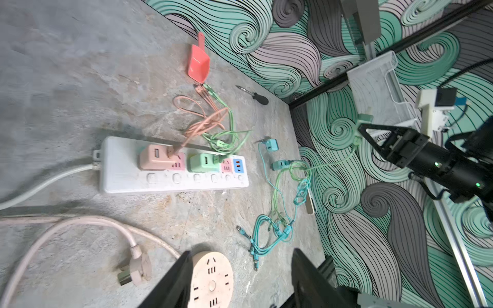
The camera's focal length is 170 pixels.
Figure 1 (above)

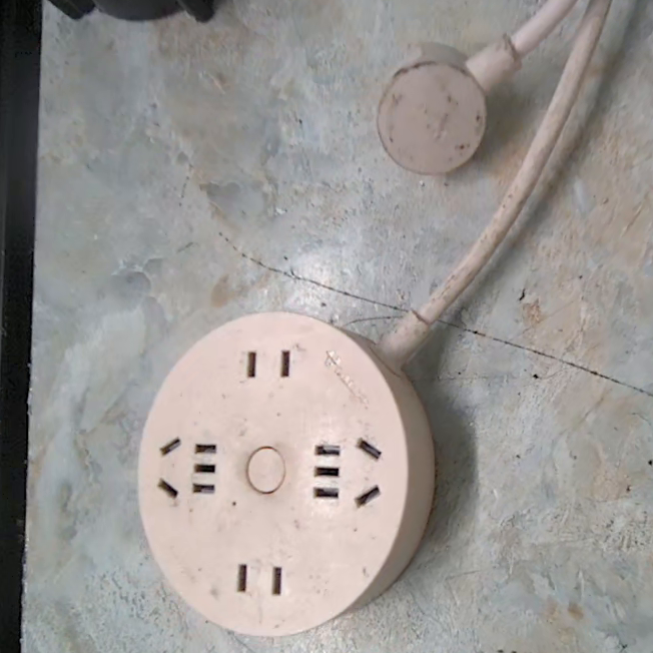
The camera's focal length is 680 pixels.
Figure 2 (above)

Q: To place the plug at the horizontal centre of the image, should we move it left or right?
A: Left.
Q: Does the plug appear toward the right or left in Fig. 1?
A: Left.
